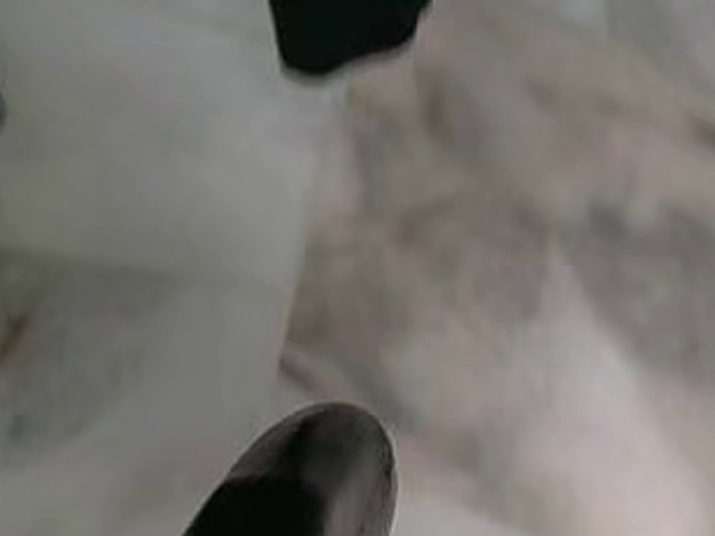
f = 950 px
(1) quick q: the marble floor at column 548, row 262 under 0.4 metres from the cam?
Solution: No
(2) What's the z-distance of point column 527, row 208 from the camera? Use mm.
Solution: 641 millimetres
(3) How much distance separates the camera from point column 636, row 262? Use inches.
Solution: 24.3 inches
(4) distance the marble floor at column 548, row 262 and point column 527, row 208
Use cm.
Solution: 4.0 centimetres
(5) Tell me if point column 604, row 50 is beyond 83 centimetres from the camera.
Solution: No
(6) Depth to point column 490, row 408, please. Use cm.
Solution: 61.5 centimetres
